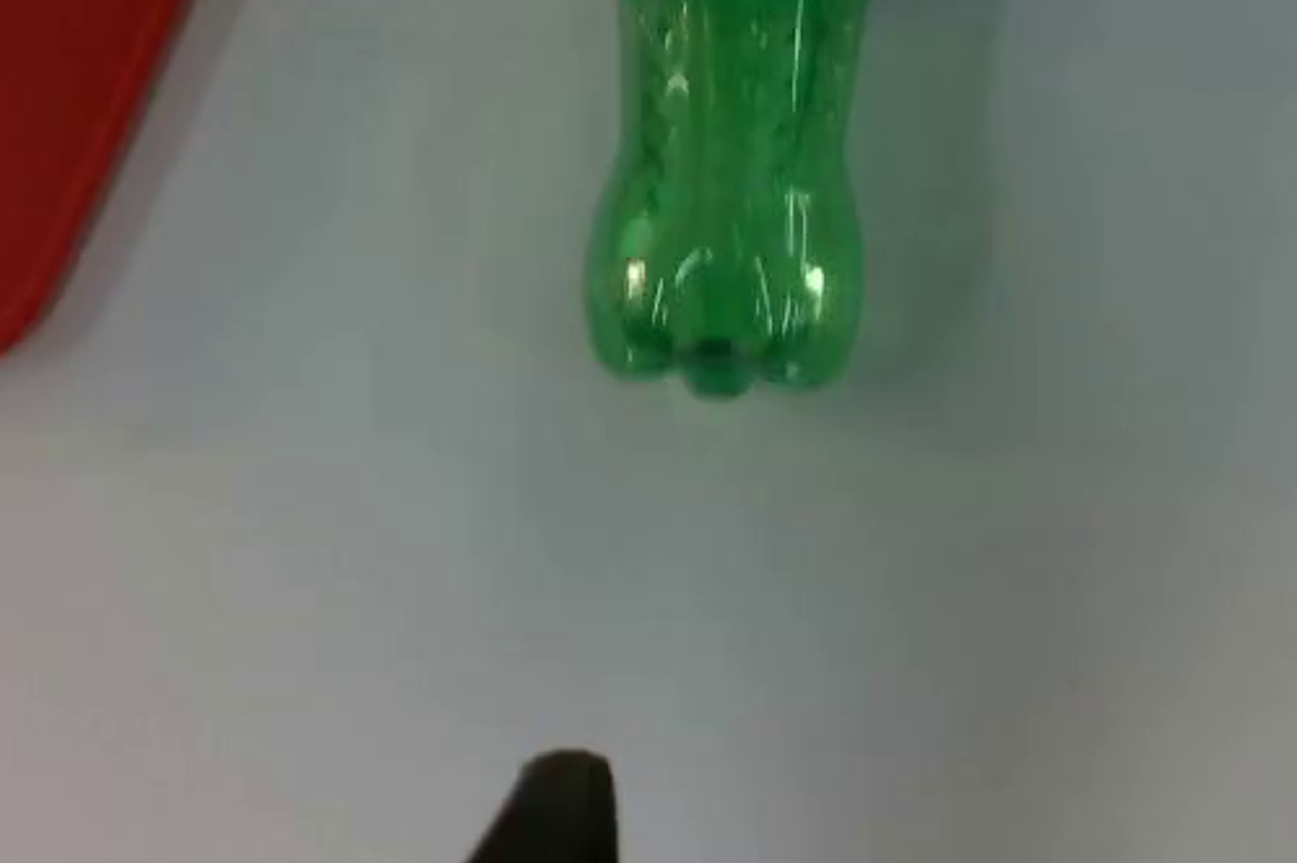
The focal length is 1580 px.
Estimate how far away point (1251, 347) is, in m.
0.377
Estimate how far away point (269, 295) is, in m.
0.384
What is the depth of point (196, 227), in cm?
38.7
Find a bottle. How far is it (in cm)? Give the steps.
Pixel: (726, 250)
Edge pixels: (623, 70), (854, 80)
Size in the image = sqrt((854 - 623)**2 + (80 - 70)**2) = 231 px
Real size ~ 5.1 cm
Depth = focal length * real size / size in the image = 1580 * 5.1 / 231 = 34.9 cm
